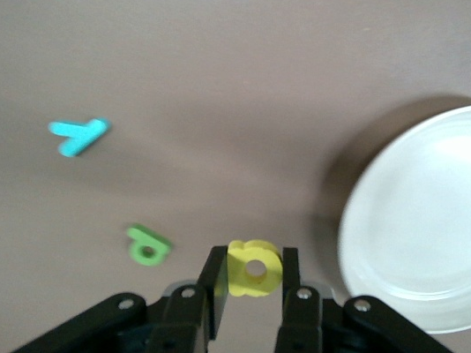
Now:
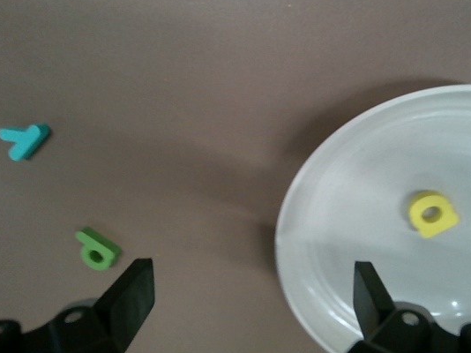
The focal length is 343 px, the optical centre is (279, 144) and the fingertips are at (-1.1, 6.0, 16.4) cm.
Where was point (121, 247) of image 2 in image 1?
[174, 243]
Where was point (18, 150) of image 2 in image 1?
[72, 145]
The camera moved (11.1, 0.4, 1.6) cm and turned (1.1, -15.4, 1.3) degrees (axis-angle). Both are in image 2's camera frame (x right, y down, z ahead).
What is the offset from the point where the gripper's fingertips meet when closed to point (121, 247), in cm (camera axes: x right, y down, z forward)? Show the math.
Same point in image 1: (174, 243)
Lens distortion: small
Without the rotation = (174, 243) rotated by (-1.1, 15.4, -1.3) degrees = (271, 247)
Shift in x = 271 − 121 = 150 px
Pixels from centre = 271 − 279 = -8 px
Depth = (focal length × move right − pixels from centre × move ahead) ÷ shift = (343 × 11.1 − (-8) × 1.6) ÷ 150 = (3807.3 − (-12.8)) ÷ 150 = 3820.1 ÷ 150 = 25.5 cm
Right of the camera ≈ -11.9 cm
Down from the camera ≈ 7.8 cm
From the fingertips = (right, down, depth) − fingertips = (-11.9, 7.8, 25.5) − (-1.1, 6.0, 16.4) = (-10.8, 1.8, 9.1) cm
Between the fingers? no
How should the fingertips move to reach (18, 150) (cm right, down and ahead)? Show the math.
Same point in image 1: (72, 145)
Lens distortion: small
Without the rotation = (72, 145) rotated by (-1.1, 15.4, -1.3) degrees = (183, 154)
Shift in x = 183 − 18 = 165 px
Pixels from centre = 183 − 279 = -96 px
Depth = (focal length × move right − pixels from centre × move ahead) ÷ shift = (343 × 11.1 − (-96) × 1.6) ÷ 165 = (3807.3 − (-153.6)) ÷ 165 = 3960.9 ÷ 165 = 24.0 cm
Right of the camera ≈ -18.5 cm
Down from the camera ≈ 0.4 cm
From the fingertips = (right, down, depth) − fingertips = (-18.5, 0.4, 24.0) − (-1.1, 6.0, 16.4) = (-17.4, -5.6, 7.6) cm
Between the fingers? no
